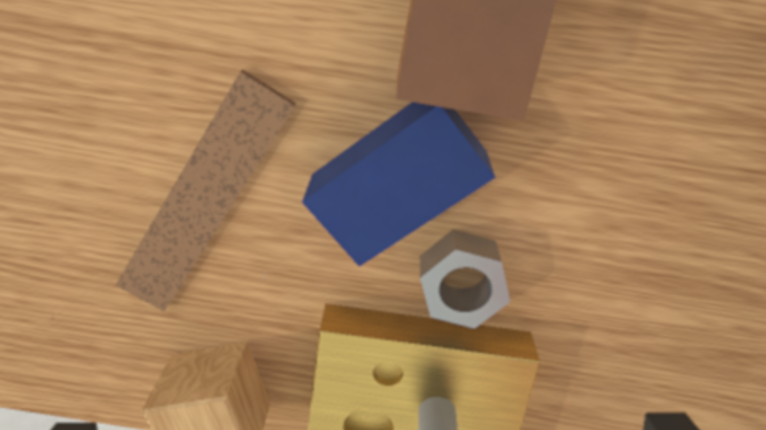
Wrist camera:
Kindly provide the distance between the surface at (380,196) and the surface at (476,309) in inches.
2.6

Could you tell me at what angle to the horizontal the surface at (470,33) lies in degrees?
0

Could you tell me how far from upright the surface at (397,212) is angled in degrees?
90

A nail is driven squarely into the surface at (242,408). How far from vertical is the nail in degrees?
90

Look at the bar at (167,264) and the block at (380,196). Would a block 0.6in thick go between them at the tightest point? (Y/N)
Y

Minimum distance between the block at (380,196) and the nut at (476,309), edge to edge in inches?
0.8

